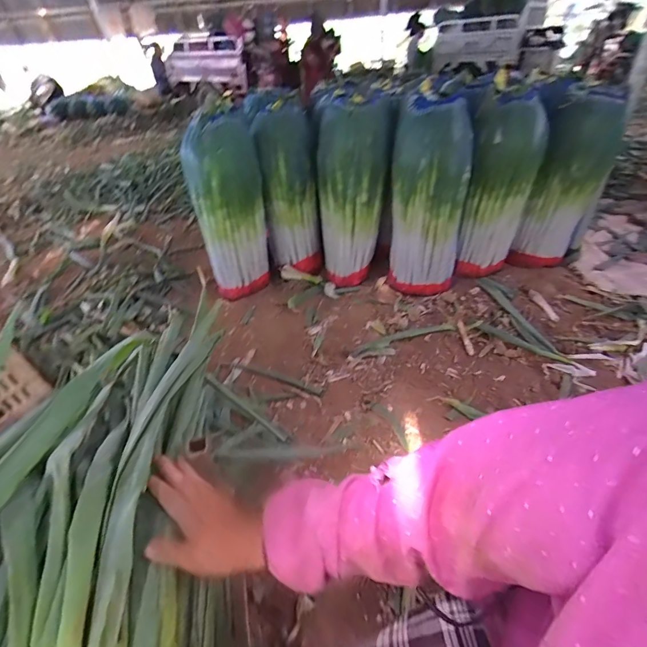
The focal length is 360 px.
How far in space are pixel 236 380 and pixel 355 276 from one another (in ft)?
2.25

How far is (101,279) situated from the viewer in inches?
69.91

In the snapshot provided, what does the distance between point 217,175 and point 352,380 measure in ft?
2.82

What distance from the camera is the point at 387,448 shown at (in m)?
1.00

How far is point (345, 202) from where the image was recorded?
4.637 ft

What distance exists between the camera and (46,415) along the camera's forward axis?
49.2 cm

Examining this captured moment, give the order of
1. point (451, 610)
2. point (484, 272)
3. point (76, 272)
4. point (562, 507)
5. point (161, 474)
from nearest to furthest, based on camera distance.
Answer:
point (562, 507), point (451, 610), point (161, 474), point (484, 272), point (76, 272)

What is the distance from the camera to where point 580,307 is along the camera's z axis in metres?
1.40

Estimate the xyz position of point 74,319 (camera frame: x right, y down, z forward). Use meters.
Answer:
(-0.997, -0.017, 1.455)

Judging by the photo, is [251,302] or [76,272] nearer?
[251,302]

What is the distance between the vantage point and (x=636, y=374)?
1.13 metres

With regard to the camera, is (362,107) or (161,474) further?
(362,107)

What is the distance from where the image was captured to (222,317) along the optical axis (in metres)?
1.44

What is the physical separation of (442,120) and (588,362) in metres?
0.95

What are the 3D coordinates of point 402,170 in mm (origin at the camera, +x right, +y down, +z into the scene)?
(287, -555, 1318)

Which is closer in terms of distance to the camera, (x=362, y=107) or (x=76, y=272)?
(x=362, y=107)

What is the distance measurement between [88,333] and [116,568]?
1.26 metres

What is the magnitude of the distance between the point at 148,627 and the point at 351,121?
1.38 m

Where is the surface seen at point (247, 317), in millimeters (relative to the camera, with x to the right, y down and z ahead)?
(-312, -25, 1486)

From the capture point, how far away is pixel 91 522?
40.0 centimetres

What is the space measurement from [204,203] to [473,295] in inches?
44.40

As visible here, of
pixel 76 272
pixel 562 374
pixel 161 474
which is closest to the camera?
pixel 161 474

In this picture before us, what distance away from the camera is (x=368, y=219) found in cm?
152.6
